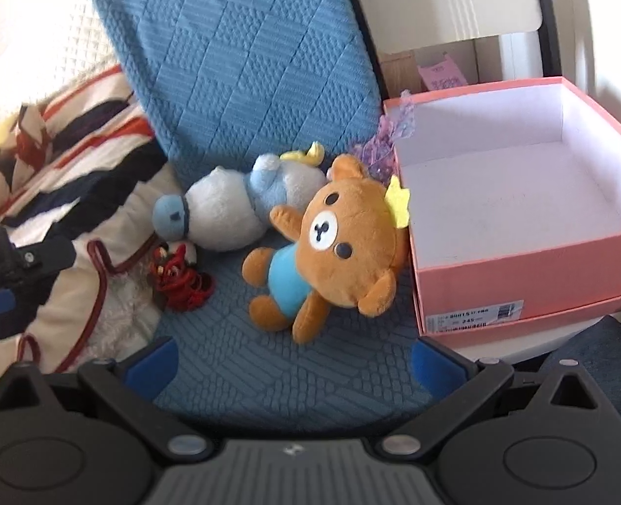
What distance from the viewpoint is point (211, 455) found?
5.3cm

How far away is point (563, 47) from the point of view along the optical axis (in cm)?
54.6

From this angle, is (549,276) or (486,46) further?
(486,46)

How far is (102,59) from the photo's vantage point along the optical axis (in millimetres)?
1135

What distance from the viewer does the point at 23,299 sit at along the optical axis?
0.351 meters

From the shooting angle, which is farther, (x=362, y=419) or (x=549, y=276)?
(x=362, y=419)

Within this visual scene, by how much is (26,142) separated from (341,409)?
3.703 feet

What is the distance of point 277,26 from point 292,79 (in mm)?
79

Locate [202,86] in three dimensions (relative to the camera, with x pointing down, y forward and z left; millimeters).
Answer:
(-246, 482, 157)

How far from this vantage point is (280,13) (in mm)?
403

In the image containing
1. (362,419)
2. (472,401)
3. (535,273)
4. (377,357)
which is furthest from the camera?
(377,357)

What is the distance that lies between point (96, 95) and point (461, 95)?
94.3cm

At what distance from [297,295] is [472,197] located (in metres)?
0.279

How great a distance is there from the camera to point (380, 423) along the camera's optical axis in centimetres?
28.2

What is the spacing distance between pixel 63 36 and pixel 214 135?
121.6cm

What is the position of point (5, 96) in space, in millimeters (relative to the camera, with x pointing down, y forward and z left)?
(-756, 1160, 1450)

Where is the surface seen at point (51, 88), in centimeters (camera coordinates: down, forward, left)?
(-73.1, 119.2, 113.8)

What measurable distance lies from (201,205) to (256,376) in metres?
0.233

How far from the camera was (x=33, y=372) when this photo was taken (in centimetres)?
6.6

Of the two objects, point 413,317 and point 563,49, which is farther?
point 563,49

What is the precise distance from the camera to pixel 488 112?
47.0 cm

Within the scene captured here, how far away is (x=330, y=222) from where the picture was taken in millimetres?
288

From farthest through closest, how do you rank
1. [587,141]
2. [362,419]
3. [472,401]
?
[587,141]
[362,419]
[472,401]
